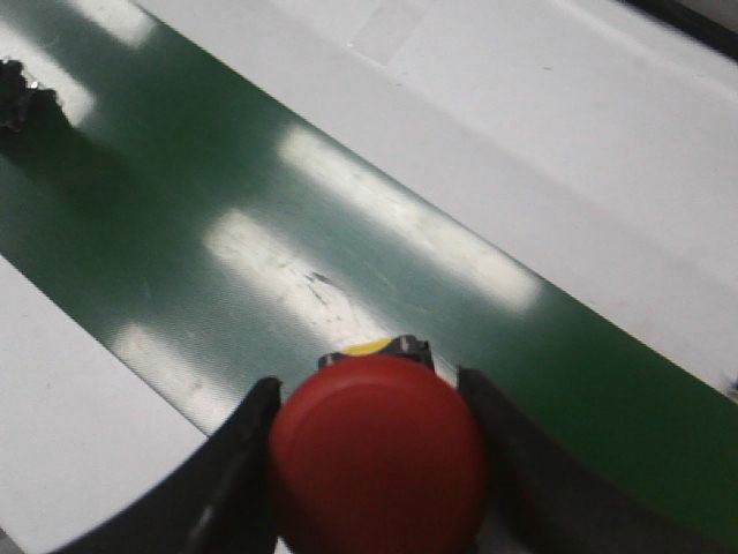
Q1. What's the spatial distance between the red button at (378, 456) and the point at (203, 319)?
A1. About 0.201 m

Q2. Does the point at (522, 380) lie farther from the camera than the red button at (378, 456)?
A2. Yes

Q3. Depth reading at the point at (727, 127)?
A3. About 0.335 m

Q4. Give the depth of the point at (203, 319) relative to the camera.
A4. About 0.269 m

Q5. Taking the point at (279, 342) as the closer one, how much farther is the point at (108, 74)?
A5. About 0.046 m

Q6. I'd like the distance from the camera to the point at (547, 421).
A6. About 0.242 m

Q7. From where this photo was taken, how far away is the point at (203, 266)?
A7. About 0.276 m

